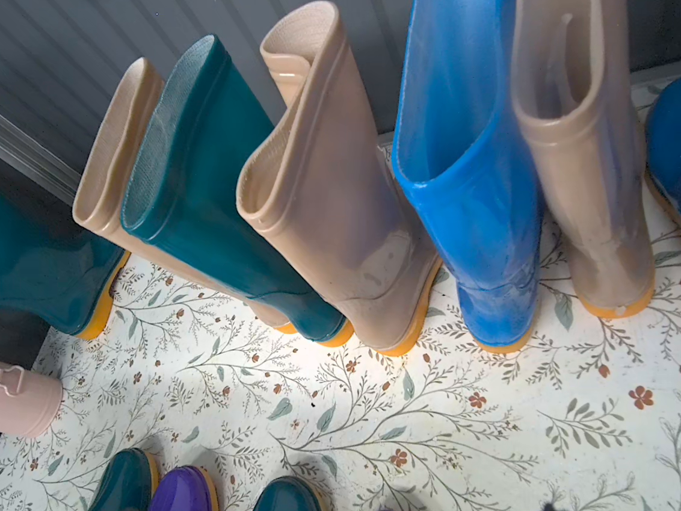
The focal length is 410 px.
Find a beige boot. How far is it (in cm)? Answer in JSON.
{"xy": [320, 199], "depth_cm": 24.1}
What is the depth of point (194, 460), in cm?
49.1
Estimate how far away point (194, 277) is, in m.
0.35
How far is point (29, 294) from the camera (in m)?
0.58
